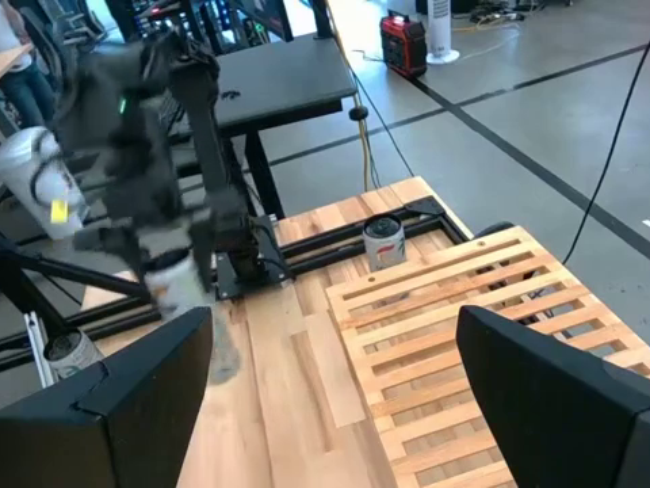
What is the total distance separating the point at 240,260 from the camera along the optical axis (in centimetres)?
77.3

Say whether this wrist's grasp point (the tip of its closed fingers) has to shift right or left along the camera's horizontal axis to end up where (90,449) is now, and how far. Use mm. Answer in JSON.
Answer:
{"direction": "left", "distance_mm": 33}

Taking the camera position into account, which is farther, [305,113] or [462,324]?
[305,113]

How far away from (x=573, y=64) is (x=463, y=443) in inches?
140.04

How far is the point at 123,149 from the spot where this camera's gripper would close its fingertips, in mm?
347

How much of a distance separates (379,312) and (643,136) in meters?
2.563

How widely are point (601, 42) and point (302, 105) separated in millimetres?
3322

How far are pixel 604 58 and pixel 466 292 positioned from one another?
348.7 cm

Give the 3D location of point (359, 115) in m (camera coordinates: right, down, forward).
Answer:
(0.109, -0.414, 1.422)

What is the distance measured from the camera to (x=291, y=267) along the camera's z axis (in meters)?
0.807

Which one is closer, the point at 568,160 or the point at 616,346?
the point at 616,346

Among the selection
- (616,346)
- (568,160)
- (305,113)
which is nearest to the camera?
(616,346)

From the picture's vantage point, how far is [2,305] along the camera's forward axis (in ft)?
7.583

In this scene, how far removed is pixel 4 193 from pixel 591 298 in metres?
4.181

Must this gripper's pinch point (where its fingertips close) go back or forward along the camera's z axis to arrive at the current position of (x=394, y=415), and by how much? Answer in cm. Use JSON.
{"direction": "forward", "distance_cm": 29.0}

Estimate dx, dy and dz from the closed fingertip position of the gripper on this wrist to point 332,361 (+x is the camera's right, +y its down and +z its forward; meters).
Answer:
(0.006, 0.155, 0.542)

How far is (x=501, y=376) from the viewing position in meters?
0.089

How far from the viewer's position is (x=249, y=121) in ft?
3.488

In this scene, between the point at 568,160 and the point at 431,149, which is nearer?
the point at 568,160

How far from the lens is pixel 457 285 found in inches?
19.55

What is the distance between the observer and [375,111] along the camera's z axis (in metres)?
3.223

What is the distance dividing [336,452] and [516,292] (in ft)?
0.954

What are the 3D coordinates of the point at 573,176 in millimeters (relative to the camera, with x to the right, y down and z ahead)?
(1231, -334, 2237)

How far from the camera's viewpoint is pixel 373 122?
123.09 inches

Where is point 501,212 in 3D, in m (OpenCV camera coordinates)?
(0.837, -0.152, 2.128)

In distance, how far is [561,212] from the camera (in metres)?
2.052

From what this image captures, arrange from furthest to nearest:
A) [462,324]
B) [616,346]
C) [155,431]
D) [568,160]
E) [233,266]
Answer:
[568,160] > [233,266] > [616,346] > [462,324] > [155,431]
